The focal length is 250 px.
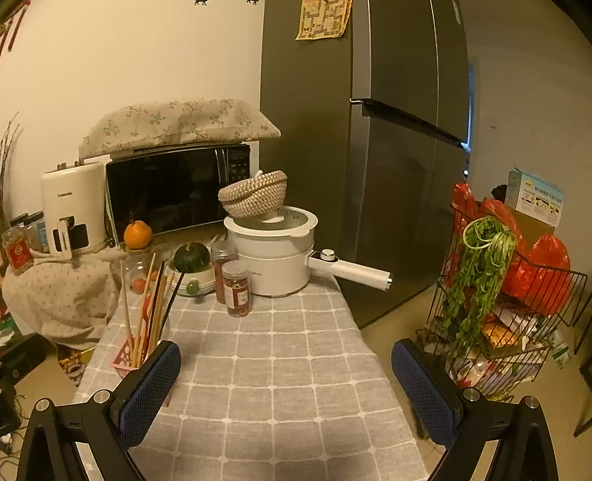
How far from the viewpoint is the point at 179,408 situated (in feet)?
1.005

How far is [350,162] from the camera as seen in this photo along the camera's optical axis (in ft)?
2.180

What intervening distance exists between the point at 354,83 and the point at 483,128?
8.091 ft

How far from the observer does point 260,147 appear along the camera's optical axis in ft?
3.492

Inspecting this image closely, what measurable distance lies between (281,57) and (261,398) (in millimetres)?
1086

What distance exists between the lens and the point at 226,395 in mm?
347

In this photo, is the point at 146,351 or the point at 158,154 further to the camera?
the point at 158,154

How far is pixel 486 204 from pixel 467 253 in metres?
0.112

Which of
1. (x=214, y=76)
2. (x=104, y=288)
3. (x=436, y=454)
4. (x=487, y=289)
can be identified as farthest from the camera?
(x=214, y=76)

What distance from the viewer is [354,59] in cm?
54.8

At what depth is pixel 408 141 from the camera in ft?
2.297

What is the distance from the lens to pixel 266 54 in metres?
0.879

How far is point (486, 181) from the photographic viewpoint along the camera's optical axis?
2079 millimetres

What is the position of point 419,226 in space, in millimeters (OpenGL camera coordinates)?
(488, 64, -911)

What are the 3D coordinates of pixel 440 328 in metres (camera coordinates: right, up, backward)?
(0.382, -0.218, -0.553)

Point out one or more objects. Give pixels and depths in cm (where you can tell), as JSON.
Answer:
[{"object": "chopsticks", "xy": [142, 304]}, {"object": "woven basket", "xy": [253, 192], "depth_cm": 55.7}, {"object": "white electric pot", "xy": [281, 264], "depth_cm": 57.0}, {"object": "holder", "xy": [124, 360], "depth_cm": 29.6}, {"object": "grey refrigerator", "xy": [388, 145], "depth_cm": 65.0}, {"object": "wire rack", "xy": [503, 321]}]

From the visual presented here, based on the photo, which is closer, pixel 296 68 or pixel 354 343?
pixel 354 343

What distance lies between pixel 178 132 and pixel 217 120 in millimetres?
117
